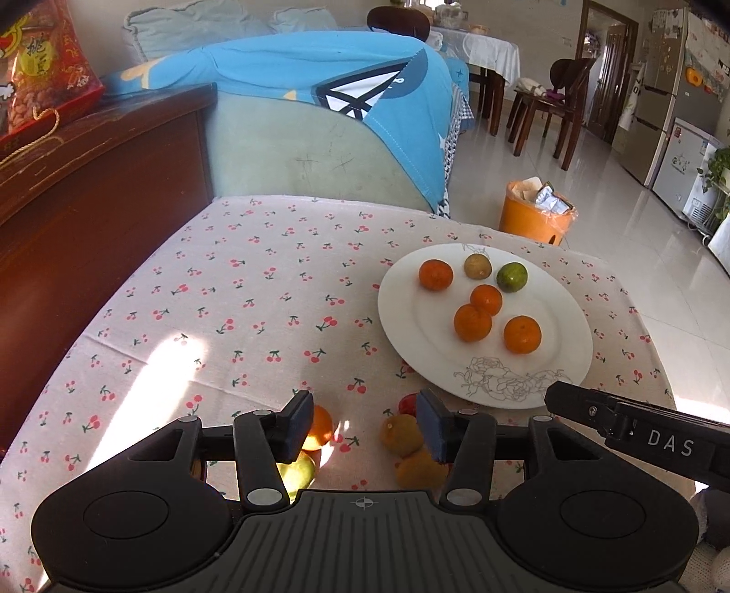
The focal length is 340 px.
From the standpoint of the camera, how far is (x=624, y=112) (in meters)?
2.15

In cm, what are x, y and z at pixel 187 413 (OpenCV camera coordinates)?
(-12.9, 7.0, 21.4)

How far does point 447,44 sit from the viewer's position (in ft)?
5.56

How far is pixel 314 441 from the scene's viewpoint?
195 mm

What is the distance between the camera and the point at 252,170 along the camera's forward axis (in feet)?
1.38

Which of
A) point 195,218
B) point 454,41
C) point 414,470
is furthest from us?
point 454,41

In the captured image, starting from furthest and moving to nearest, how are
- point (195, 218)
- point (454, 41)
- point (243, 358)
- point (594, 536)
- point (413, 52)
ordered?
point (454, 41) → point (195, 218) → point (413, 52) → point (243, 358) → point (594, 536)

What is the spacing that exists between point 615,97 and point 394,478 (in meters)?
5.01

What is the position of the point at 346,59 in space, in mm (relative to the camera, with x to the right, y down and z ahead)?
(-23, -286, 300)

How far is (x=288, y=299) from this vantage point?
0.991ft

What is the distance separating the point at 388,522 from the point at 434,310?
0.839ft

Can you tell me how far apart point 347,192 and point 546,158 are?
2146 millimetres

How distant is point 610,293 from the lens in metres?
0.35

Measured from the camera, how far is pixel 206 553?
0.04 meters

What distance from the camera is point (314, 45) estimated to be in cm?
29.5

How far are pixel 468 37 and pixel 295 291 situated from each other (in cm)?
238.6

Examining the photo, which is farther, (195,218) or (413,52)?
(195,218)

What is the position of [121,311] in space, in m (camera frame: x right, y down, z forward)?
(-0.238, -0.005, 0.268)

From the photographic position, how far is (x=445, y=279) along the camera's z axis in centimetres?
30.9

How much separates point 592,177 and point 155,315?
8.370 feet

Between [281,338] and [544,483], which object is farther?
[281,338]

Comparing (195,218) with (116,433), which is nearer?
(116,433)

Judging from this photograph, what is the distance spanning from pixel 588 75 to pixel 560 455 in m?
2.42
